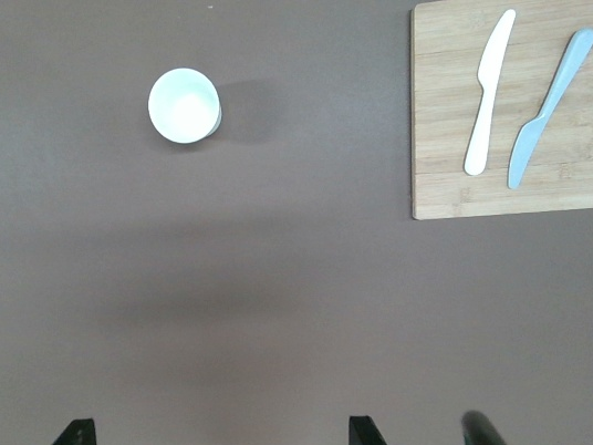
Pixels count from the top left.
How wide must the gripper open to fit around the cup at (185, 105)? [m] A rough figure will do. ~0.08 m.
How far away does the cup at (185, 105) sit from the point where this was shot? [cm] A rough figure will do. ~49 cm.
